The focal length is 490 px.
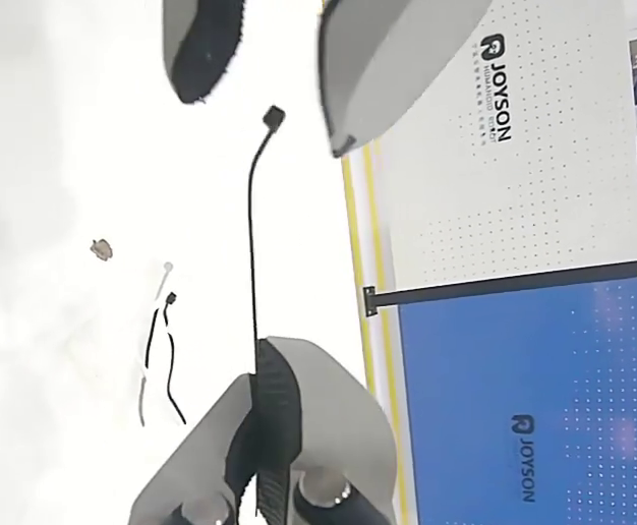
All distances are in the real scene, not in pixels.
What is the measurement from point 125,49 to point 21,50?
0.228 feet

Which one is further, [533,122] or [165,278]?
[533,122]

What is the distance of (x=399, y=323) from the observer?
2.019 m

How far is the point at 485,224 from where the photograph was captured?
5.507 ft

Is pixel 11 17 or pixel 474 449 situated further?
pixel 474 449

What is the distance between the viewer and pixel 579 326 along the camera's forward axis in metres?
1.814

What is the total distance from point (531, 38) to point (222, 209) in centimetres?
150.9

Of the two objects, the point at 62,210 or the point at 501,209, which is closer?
the point at 62,210

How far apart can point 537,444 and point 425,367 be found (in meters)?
0.519

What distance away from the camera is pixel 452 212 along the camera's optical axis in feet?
5.610

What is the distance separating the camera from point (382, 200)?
1.796 metres

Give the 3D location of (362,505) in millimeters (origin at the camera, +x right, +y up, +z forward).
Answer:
(7, -38, 73)

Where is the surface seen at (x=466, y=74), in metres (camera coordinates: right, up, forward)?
(0.444, 0.564, 1.632)

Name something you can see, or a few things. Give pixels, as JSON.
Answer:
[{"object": "thin black zip tie", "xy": [252, 240]}]

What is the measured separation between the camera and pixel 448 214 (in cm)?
171.6

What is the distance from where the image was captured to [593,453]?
183.4 centimetres

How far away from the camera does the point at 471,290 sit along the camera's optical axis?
1.730 metres

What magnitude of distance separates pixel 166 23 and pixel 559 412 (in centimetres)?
209.0
